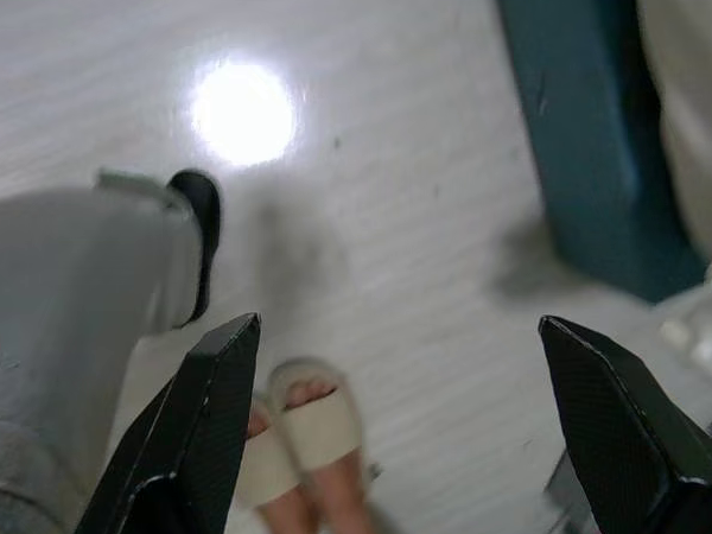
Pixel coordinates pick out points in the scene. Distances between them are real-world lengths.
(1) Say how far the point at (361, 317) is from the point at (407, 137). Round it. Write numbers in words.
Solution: twenty-four centimetres
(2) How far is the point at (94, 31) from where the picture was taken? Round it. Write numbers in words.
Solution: fifty-three centimetres
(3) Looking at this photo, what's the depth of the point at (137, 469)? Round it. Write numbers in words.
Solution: seven centimetres
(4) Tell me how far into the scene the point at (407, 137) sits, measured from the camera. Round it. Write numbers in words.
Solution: fifty-nine centimetres
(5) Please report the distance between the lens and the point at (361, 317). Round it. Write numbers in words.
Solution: sixty-three centimetres
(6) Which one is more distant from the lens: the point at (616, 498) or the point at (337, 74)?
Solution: the point at (337, 74)
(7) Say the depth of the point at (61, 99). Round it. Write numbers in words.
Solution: fifty-three centimetres
